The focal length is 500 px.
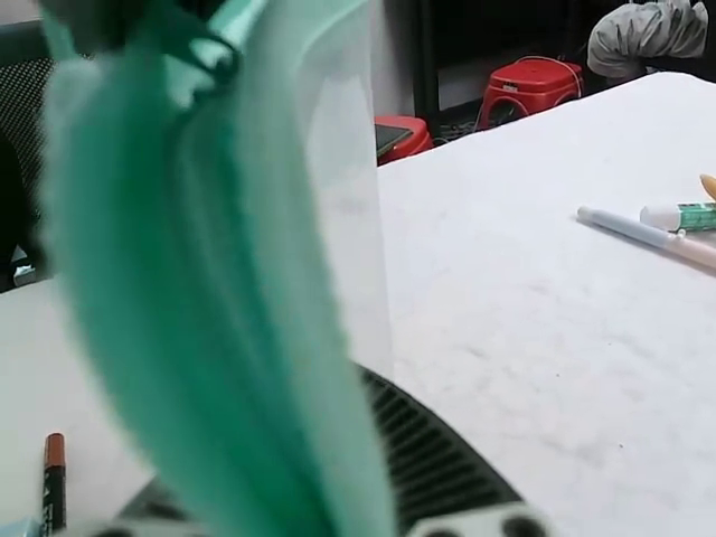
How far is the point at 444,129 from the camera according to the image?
2079mm

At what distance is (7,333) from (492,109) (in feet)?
5.791

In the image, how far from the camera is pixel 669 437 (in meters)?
0.244

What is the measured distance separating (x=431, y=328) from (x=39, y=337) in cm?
29.0

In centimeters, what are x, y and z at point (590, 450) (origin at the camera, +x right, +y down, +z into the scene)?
(11.2, 8.7, 24.5)

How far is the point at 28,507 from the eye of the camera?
26.1cm

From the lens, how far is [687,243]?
35.2 cm

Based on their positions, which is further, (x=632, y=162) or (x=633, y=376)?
(x=632, y=162)

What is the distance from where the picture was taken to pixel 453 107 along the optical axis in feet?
6.975

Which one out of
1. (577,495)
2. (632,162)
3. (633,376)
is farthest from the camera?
(632,162)

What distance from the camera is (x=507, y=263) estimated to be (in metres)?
0.376

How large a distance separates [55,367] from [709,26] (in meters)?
1.639

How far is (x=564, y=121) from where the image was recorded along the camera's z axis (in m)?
0.578

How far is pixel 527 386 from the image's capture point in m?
0.281

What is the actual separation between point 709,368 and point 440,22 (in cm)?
194.3

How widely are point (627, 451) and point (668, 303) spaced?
0.121m

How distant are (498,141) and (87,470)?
48.3 cm

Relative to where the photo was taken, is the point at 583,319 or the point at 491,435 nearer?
the point at 491,435

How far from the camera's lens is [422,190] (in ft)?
1.604

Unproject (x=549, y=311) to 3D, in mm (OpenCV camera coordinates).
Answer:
(124, 27, 327)

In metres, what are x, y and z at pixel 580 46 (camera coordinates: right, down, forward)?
(0.809, -0.818, 1.853)

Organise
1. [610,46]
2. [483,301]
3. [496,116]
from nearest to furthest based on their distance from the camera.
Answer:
[483,301]
[610,46]
[496,116]

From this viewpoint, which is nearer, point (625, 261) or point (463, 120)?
point (625, 261)
